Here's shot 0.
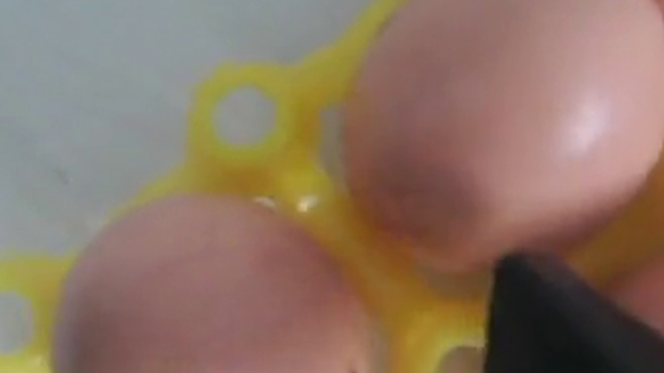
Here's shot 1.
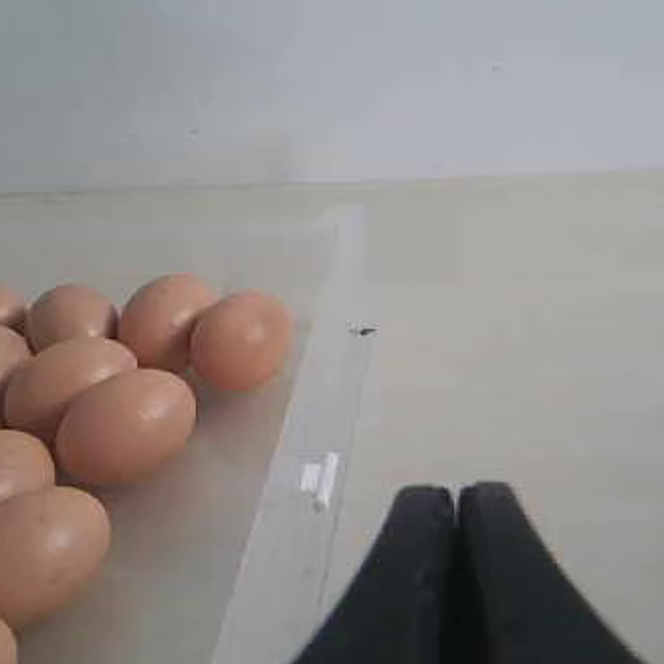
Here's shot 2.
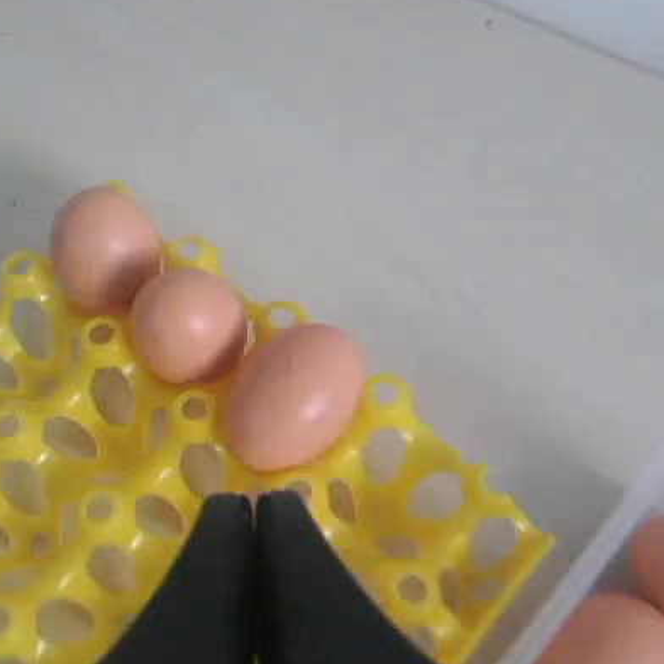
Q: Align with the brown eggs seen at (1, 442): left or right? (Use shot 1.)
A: Left for the brown eggs seen at (1, 442).
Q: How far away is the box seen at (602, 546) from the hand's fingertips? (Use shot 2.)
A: It measures 8.0 inches.
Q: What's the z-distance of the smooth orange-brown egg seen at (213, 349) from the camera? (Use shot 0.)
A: It's 4.8 inches away.
